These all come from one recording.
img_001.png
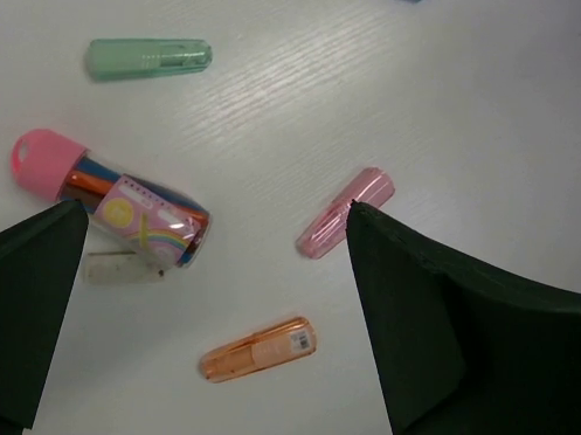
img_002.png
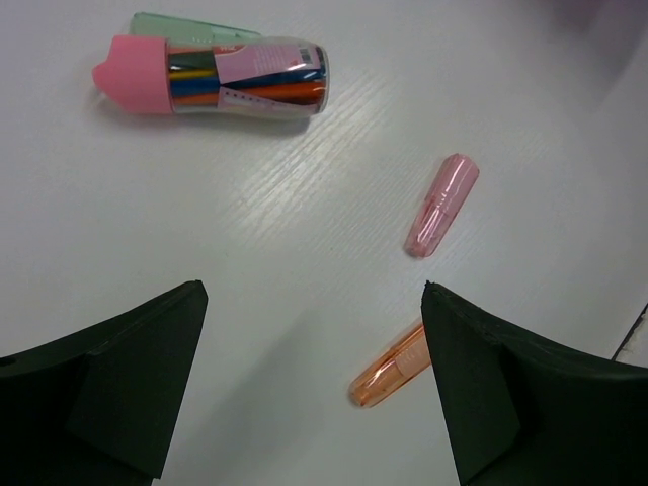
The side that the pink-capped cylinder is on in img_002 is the right.
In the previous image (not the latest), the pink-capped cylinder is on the left.
